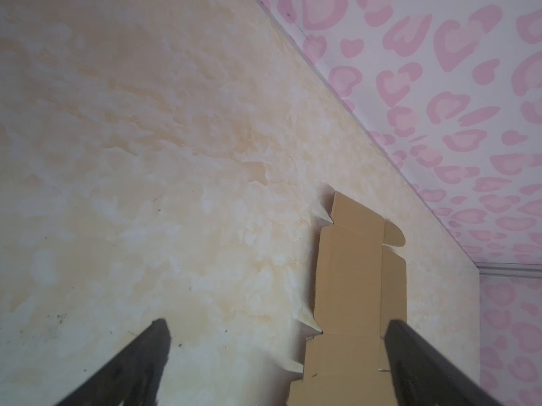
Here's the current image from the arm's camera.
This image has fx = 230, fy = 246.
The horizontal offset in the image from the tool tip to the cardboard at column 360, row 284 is 14.2 centimeters right.
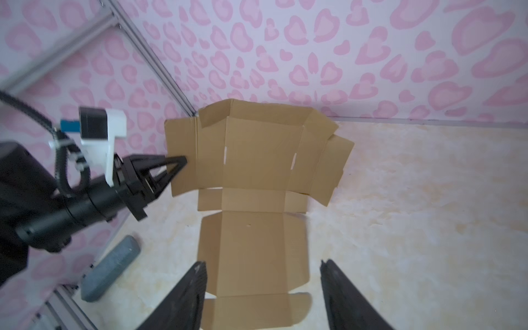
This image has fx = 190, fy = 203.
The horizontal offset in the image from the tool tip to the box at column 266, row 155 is 1.2 centimeters right.
